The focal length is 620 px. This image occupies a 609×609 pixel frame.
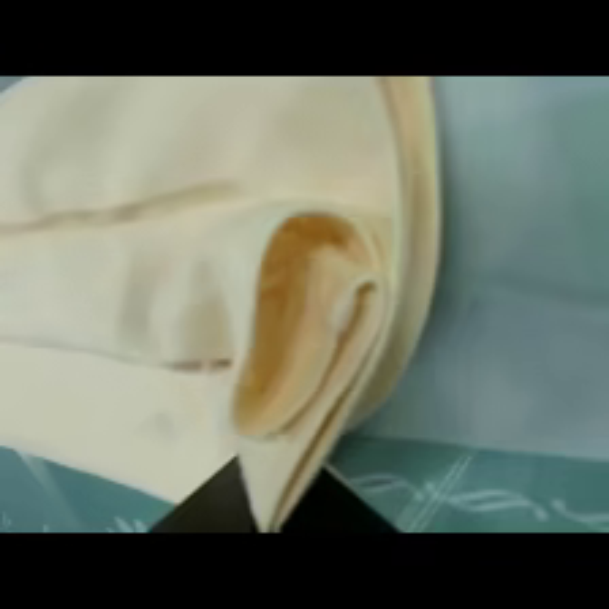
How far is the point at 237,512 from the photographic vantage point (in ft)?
0.467
